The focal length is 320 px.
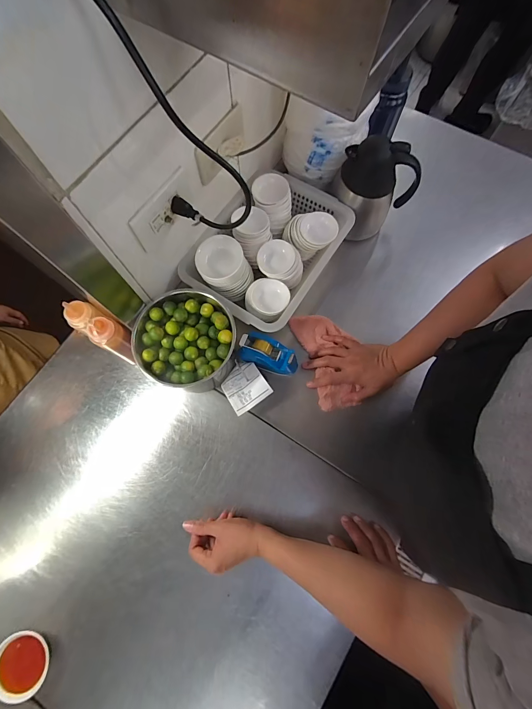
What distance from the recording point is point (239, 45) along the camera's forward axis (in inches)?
9.62

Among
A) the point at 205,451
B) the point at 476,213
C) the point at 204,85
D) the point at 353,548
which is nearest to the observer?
the point at 204,85

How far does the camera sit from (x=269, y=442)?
0.599 metres

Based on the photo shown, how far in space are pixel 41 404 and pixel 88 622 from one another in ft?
1.287

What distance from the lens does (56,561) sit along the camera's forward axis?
53.8 cm

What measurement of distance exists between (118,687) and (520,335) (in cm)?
74.7

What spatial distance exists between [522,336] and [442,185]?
0.634 meters

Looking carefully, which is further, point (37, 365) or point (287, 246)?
point (37, 365)

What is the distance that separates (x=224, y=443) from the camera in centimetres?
60.1

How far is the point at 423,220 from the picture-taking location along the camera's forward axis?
0.722 metres

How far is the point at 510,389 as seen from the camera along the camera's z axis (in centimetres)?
25.8

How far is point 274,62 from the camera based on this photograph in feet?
0.792

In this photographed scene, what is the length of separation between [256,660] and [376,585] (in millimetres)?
263

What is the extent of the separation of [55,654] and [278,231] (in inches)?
33.10

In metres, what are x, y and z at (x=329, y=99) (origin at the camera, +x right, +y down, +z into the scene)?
(0.048, -0.191, 0.236)

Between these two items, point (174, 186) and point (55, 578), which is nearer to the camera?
point (174, 186)

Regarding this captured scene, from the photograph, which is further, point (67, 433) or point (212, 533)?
point (67, 433)

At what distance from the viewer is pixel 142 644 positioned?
1.688 ft

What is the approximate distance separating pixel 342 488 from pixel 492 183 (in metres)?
0.783

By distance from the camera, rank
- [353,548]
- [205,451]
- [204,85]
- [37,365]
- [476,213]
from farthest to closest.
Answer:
[37,365], [476,213], [205,451], [353,548], [204,85]

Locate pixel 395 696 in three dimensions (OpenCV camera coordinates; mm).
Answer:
(204, 541, 498)

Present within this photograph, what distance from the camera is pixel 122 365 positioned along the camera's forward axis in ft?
2.108

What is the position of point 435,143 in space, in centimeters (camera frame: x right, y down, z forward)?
(40.4, -50.3, 74.9)
